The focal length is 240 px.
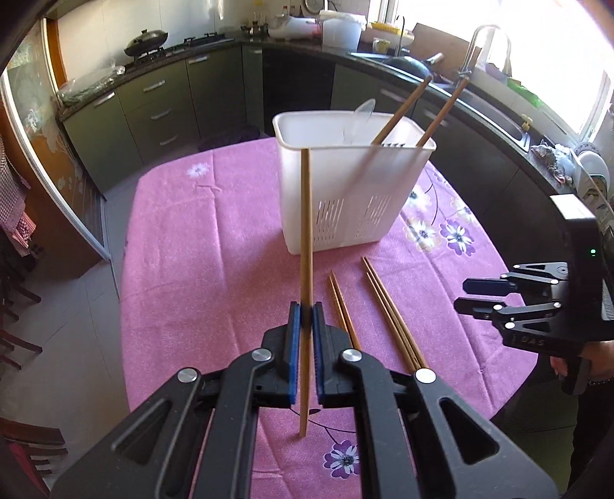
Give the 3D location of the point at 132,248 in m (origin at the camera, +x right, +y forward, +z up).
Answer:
(-0.254, 0.282, 0.004)

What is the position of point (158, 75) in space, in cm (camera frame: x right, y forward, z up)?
(-89.3, 92.7, 107.7)

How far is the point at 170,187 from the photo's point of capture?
352mm

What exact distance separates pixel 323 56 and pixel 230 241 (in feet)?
3.204

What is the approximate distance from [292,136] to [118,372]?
4.004 feet

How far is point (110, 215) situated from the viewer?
1.208 meters

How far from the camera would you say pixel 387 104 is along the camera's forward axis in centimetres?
71.6

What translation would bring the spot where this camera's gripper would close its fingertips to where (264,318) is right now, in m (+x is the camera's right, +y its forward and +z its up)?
(-0.044, 0.119, -0.038)

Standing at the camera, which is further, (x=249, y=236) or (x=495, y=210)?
(x=495, y=210)

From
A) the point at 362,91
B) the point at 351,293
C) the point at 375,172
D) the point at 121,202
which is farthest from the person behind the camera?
the point at 121,202

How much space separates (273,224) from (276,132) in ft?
0.530

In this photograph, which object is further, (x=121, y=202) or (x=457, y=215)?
(x=121, y=202)

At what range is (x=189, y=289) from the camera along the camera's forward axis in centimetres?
26.0

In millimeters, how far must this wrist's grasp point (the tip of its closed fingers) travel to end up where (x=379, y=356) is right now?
153

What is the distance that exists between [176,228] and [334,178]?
9.54 inches

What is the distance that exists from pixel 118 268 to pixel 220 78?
1.380 meters

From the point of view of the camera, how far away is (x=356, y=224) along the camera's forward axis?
26.0 centimetres

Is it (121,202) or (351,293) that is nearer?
(351,293)

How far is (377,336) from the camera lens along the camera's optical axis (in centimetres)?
24.5

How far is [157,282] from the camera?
10.25 inches

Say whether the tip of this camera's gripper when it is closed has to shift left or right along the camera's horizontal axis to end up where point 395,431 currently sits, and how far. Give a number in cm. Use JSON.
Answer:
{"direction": "right", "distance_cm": 2.4}

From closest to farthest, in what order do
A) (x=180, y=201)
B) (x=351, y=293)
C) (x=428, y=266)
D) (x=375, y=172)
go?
(x=375, y=172) → (x=351, y=293) → (x=428, y=266) → (x=180, y=201)

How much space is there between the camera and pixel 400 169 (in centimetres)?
19.5

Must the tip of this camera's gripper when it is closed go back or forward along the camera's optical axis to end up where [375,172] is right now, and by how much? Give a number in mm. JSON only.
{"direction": "forward", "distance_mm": 62}

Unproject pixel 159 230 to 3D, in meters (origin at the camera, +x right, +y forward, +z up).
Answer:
(-0.217, 0.303, 0.032)

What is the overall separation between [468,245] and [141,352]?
0.493 metres

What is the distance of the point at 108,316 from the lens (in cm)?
86.9
